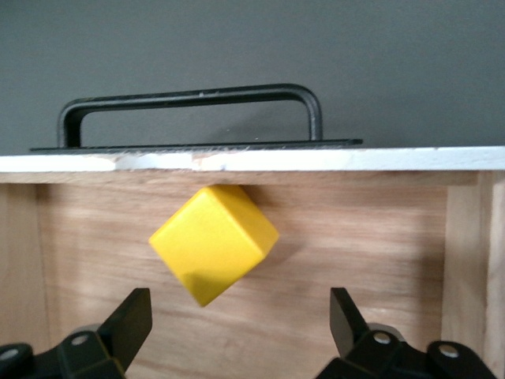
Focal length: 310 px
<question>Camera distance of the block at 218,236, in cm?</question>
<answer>15.6</answer>
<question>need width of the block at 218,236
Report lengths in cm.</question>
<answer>6.3</answer>
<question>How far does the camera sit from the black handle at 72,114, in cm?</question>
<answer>18.9</answer>
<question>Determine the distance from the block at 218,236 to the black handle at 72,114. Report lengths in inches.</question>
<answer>4.8</answer>
